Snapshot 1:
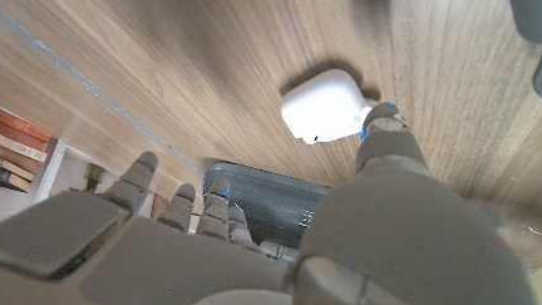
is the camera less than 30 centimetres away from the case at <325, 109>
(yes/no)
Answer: Yes
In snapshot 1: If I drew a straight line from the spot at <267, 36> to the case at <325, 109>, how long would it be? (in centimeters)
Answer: ~5.7 centimetres
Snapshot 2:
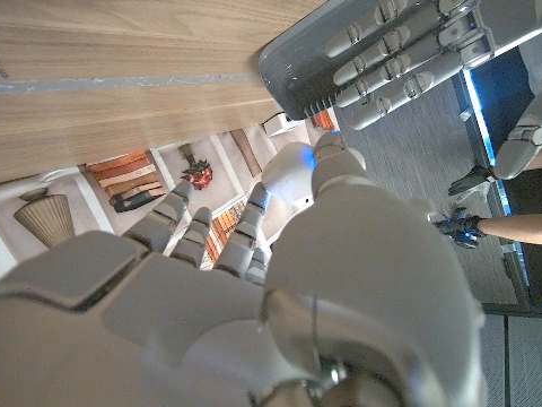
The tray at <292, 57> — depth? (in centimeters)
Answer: Its depth is about 42.6 centimetres.
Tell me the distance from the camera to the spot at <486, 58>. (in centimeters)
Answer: It's 22.8 centimetres away.
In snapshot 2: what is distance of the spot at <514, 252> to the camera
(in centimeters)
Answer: 183.8 centimetres.
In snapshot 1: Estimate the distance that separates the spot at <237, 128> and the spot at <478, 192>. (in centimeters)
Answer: It's about 24.2 centimetres.
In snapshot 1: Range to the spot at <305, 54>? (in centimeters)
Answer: The depth is 18.5 centimetres.
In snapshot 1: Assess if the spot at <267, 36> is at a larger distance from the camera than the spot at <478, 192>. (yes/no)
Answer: No
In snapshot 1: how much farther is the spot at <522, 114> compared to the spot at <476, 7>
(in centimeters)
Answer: About 5.2 centimetres further away.
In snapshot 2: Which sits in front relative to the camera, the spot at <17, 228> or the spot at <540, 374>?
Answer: That's the spot at <17, 228>.
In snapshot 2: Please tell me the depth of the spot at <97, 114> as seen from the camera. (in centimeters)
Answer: The spot at <97, 114> sits about 32.0 centimetres away.
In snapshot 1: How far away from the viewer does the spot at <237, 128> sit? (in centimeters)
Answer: Maybe 28.9 centimetres.
